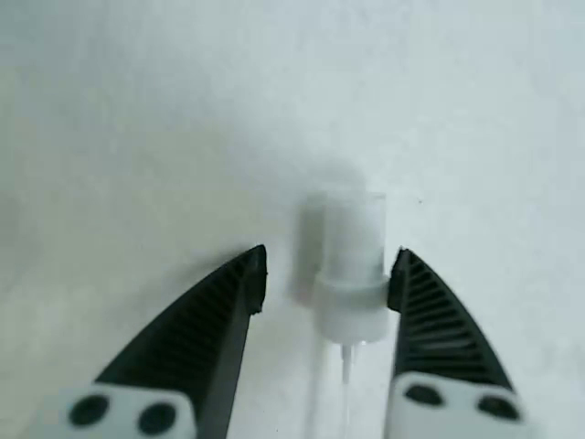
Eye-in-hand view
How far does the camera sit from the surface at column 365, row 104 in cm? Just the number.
14

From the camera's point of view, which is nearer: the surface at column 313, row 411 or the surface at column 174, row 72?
surface at column 174, row 72

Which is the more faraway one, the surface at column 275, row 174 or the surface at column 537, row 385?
surface at column 537, row 385

